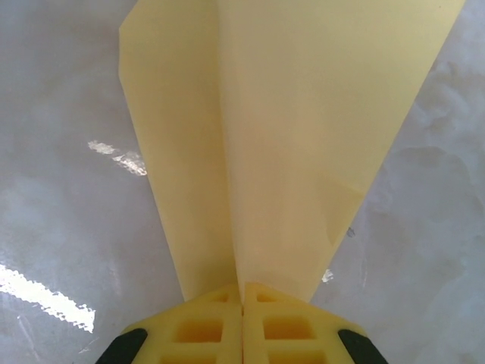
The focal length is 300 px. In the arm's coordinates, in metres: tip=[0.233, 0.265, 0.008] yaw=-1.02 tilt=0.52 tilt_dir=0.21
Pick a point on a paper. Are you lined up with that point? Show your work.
Paper: at (322, 77)
Spot straight below the gripper: (242, 294)
Offset right in the image ~ 0.027 m
Offset up in the image ~ 0.073 m
Image right, in the arm's axes = (cos(yaw), sin(yaw)) = (cos(-1.02), sin(-1.02)) = (0.523, -0.852)
Image up, in the arm's axes = (-sin(yaw), cos(yaw)) = (0.852, 0.523)
Move = offset right * image right + offset up * image up = 0.027 * (0.523, -0.852) + 0.073 * (0.852, 0.523) = (0.076, 0.015) m
New position = tip + move = (0.233, 0.265) + (0.076, 0.015) = (0.309, 0.280) m
Length of the move = sqrt(0.076**2 + 0.015**2) = 0.077 m
Lined up (within 0.02 m)? 0.077 >= 0.02, so no
